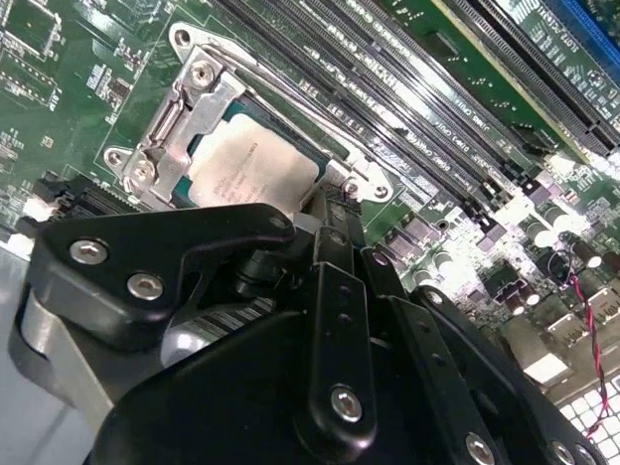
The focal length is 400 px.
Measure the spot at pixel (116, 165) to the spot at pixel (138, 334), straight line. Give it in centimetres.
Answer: 11.5
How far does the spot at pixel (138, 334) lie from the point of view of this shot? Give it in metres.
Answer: 0.066
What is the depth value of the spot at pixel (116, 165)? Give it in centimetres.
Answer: 15.9
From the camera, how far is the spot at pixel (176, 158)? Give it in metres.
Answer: 0.151
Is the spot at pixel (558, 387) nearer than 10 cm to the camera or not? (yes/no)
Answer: no
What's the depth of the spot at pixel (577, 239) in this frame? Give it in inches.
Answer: 6.8
